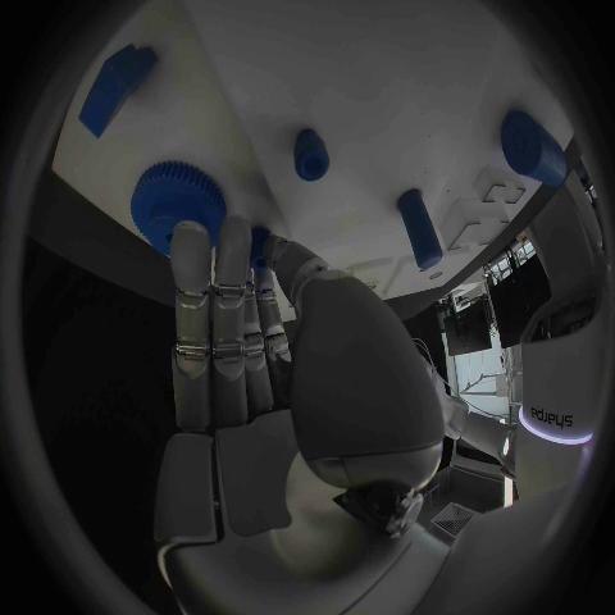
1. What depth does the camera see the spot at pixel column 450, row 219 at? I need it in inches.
4.7
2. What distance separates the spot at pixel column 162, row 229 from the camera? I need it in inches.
2.9
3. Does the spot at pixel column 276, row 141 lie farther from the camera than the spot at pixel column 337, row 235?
no
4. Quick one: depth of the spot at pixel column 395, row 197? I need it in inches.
3.5
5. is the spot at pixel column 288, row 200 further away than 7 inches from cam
no
